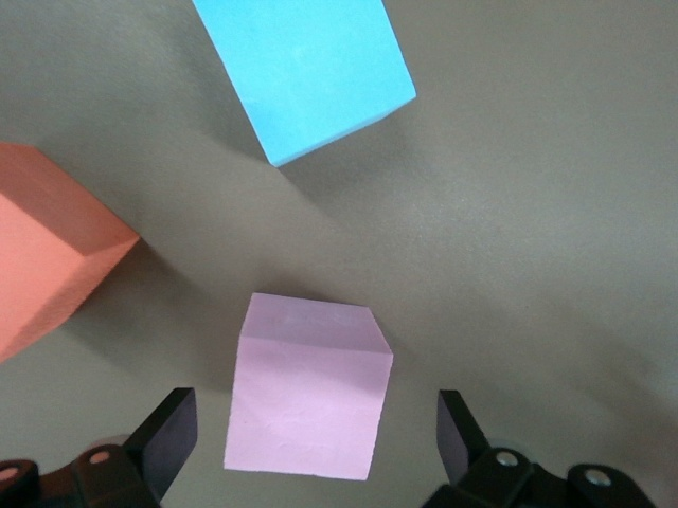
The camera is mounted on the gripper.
3D dist the point at <476, 171> to the point at <548, 406> (millimeters) = 151
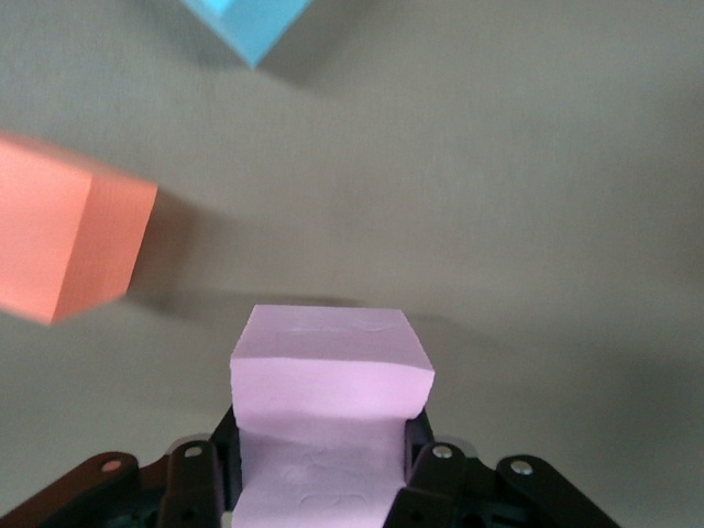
3D dist the point at <278, 108> to the point at <459, 162> (millimeters) = 93
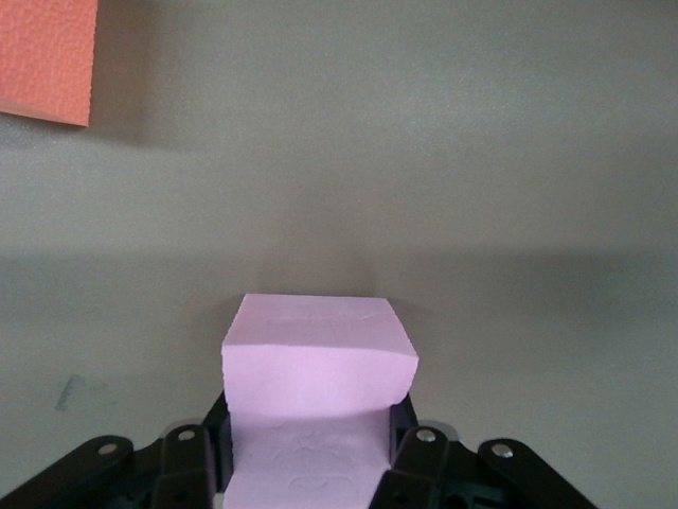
3D dist the point at <147, 362> to the point at <190, 467> (millimeters) = 107
